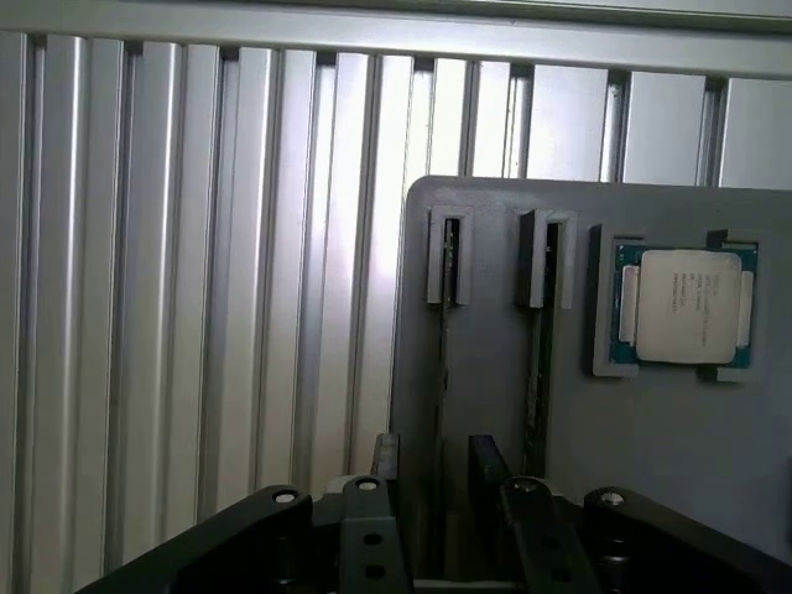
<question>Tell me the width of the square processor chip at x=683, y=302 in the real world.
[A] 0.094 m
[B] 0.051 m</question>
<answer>B</answer>
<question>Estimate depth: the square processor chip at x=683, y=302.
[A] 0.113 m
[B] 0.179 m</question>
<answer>B</answer>
